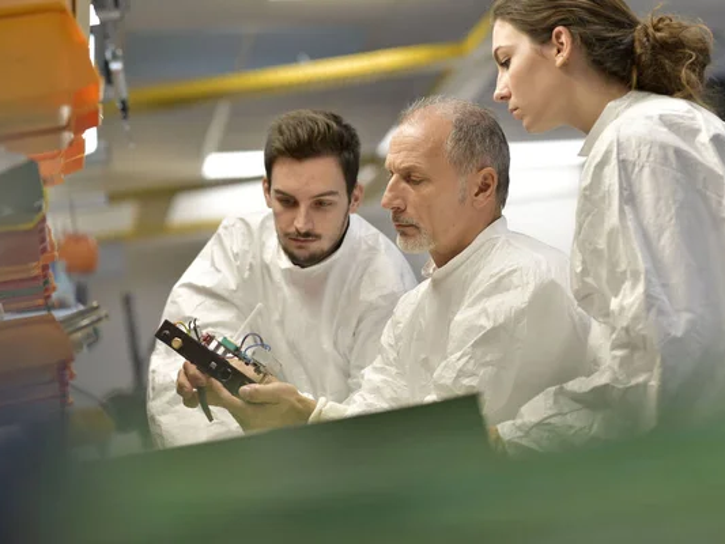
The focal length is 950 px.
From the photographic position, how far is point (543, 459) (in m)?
0.27

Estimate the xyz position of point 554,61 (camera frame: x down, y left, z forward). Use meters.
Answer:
(-0.34, -0.31, 1.54)

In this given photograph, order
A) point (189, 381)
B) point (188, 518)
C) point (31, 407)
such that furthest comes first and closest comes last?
point (189, 381) → point (31, 407) → point (188, 518)

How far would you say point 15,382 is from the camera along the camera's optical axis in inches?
15.4

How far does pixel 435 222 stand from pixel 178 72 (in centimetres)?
424

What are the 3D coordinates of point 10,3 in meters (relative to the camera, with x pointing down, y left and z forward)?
(-0.34, 0.44, 1.21)

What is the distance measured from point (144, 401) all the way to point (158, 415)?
0.50 ft

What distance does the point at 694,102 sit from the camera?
4.82 ft

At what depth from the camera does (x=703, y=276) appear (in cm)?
124

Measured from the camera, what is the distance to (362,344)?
213cm

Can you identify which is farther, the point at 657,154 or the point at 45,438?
the point at 657,154

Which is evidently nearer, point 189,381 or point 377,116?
point 189,381

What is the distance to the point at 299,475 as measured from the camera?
271mm

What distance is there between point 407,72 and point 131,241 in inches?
122

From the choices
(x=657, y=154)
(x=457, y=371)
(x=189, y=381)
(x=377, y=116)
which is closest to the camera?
(x=657, y=154)

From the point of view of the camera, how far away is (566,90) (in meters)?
1.54

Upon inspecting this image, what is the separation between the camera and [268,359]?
2.13 m

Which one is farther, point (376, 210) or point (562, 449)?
point (376, 210)

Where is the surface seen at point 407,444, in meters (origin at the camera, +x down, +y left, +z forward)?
(0.05, -0.01, 0.29)

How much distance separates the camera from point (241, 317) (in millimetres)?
2184

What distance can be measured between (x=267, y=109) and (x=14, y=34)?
16.7 ft

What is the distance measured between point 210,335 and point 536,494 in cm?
150

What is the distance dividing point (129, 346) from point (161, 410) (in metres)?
3.85
